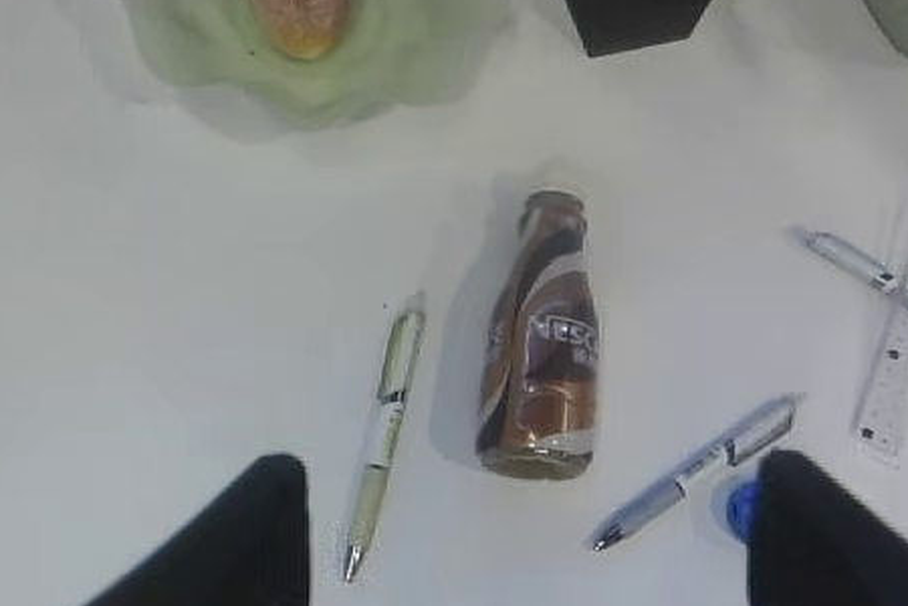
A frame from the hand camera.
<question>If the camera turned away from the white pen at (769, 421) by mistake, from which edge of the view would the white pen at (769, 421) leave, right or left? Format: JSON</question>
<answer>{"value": "right"}</answer>
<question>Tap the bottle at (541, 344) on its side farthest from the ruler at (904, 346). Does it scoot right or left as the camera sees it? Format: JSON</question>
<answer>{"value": "right"}</answer>
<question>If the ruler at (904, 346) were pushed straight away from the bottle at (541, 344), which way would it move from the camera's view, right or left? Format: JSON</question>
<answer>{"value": "right"}</answer>
